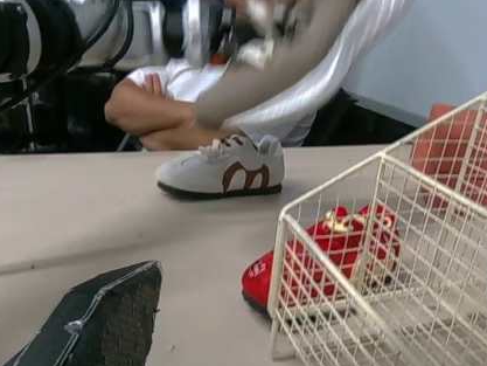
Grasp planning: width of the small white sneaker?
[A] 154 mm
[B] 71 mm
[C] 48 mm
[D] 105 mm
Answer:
[B] 71 mm
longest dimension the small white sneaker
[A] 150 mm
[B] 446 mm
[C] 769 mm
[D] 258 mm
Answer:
[A] 150 mm
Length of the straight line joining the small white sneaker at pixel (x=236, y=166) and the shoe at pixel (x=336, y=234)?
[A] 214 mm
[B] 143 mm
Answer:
[A] 214 mm
